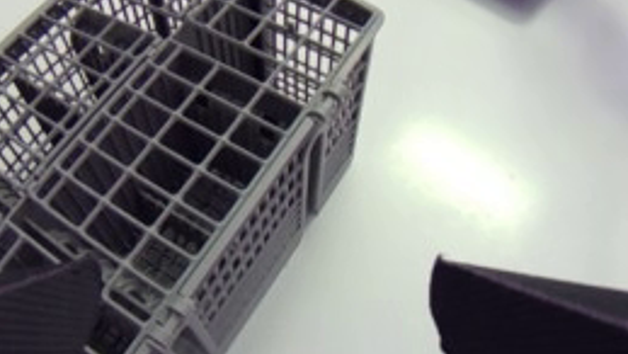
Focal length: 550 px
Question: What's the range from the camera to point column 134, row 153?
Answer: 20.9 cm.

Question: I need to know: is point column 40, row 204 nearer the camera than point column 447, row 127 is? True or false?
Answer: True.

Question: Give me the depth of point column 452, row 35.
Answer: 39.1 cm.

